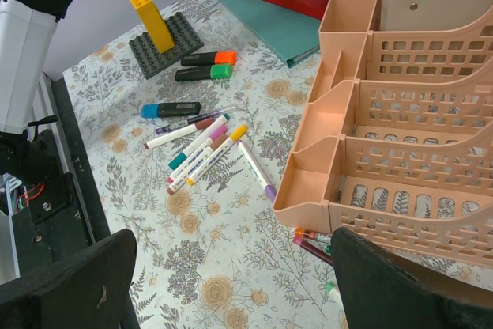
- Quick check: fingertips to the peach file rack at (458, 201), along the approach axis, how far?
- 15.8 cm.
- Checking alignment with the peach file rack at (458, 201): does the arm go left or right?
- Right.
